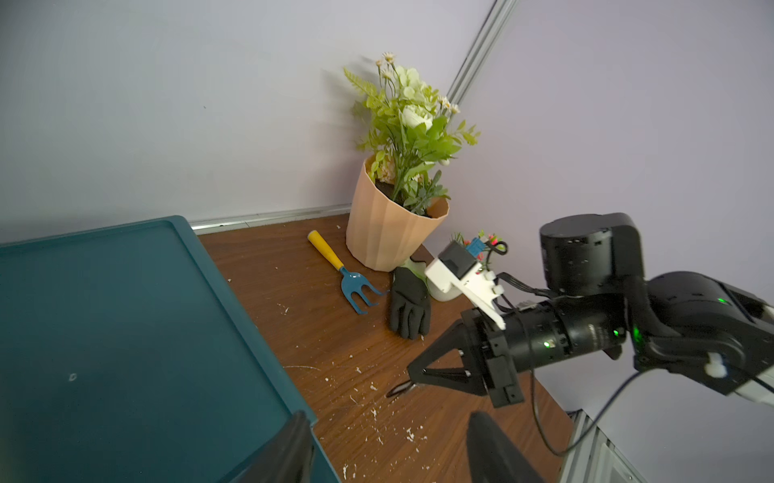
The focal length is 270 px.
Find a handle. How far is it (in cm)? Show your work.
Location: (313, 237)
Opposite edges: (310, 232), (341, 267)
Apparent size = sqrt((341 - 310)**2 + (267 - 232)**2) = 47 px
Actual size ~ 9.7 cm
Depth = focal length * actual size / apparent size = 270 * 9.7 / 47 = 55.7 cm
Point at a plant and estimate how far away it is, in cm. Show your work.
Location: (409, 139)
Opposite edges: (375, 155), (437, 89)
Apparent size = sqrt((437 - 375)**2 + (155 - 89)**2) = 91 px
Actual size ~ 14.6 cm
Depth = focal length * actual size / apparent size = 270 * 14.6 / 91 = 43.3 cm
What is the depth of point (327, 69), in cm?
43.8
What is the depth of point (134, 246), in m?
0.20
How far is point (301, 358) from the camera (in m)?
0.43
